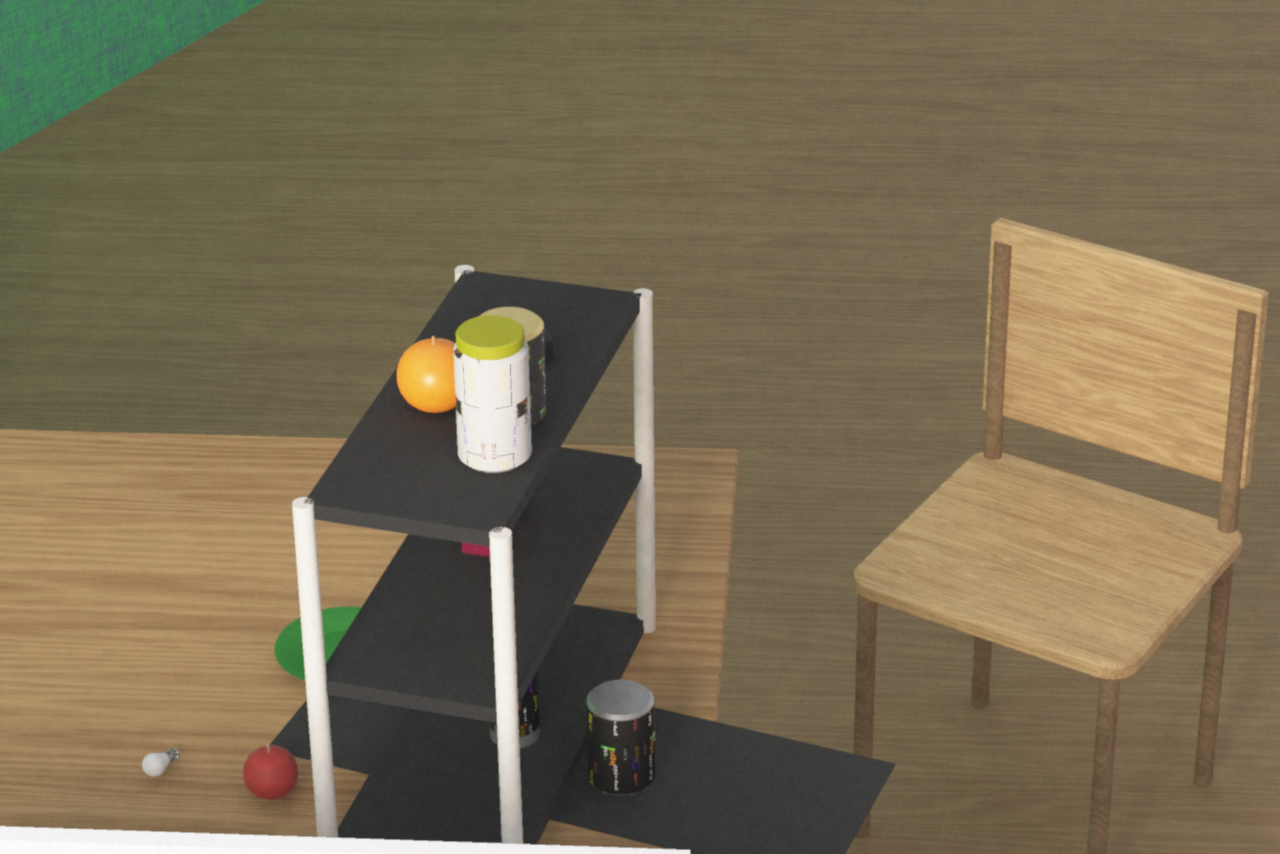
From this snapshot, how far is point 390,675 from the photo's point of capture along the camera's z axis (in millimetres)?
3528

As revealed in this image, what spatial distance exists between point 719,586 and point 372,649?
2.090 ft

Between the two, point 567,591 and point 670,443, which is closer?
point 567,591

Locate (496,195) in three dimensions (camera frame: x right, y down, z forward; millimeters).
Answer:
(-288, -464, 6801)

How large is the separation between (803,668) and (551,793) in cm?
173.3

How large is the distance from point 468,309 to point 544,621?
14.70 inches

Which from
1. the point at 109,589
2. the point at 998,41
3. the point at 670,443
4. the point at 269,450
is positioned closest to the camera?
the point at 109,589

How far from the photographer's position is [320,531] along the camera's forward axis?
419.2 centimetres

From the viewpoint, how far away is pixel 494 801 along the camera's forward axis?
3.70 metres

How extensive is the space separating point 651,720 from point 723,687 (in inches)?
65.68

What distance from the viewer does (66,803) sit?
3731mm

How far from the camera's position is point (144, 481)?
4.29 meters

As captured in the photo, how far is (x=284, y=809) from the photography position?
3.72m

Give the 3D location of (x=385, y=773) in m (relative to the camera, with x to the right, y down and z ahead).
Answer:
(-0.281, 0.382, 3.742)

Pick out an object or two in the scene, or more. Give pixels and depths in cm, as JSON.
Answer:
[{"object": "bulb", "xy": [158, 762], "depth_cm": 375.7}]

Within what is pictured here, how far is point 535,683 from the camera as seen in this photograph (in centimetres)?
375.2

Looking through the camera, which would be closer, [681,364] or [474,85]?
[681,364]

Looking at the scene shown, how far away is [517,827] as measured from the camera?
354.1cm
